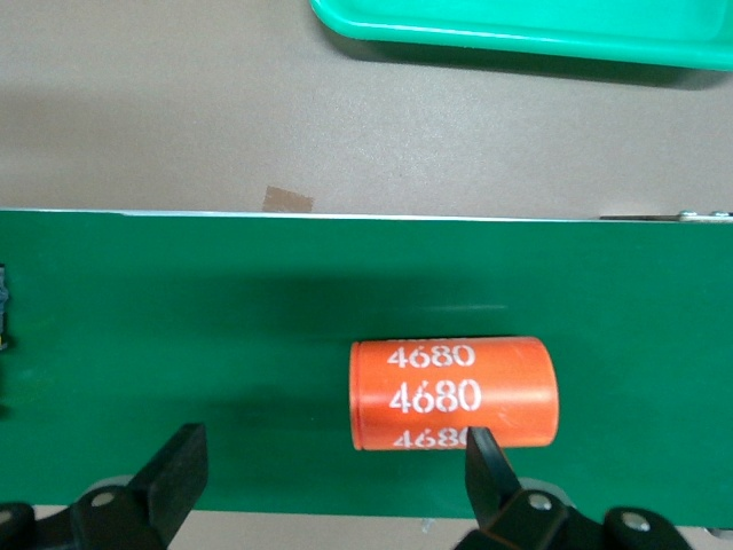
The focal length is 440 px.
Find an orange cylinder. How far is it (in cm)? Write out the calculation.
Pixel: (418, 392)
Edge pixels: (349, 396), (557, 390)
Apparent span = sqrt((557 - 349)^2 + (396 - 390)^2) = 208 px
Physical span: about 8.0 cm
Distance = focal length * physical span / apparent span = 440 * 8.0 / 208 = 16.9 cm
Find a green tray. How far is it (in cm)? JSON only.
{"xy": [678, 33], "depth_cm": 24.9}
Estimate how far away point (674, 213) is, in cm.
26.4
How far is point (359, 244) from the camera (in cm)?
20.1
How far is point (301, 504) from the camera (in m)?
0.219
